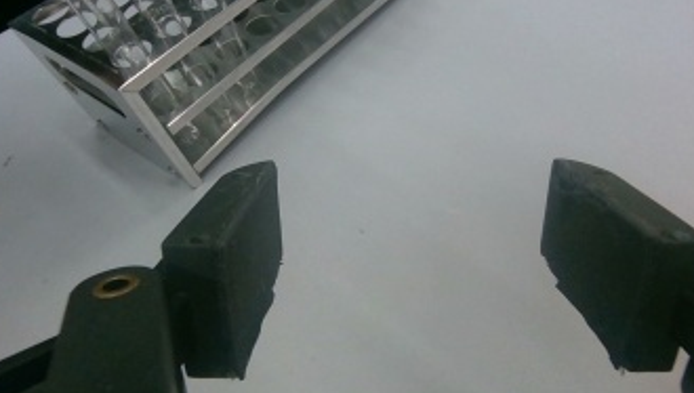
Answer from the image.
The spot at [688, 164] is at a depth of 207 millimetres.
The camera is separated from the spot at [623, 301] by 74 millimetres.
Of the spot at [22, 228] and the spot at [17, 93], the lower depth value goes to the spot at [22, 228].
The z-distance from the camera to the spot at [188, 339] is 76 millimetres.
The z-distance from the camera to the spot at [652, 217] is 73 millimetres.
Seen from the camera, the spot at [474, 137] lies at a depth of 241 millimetres.
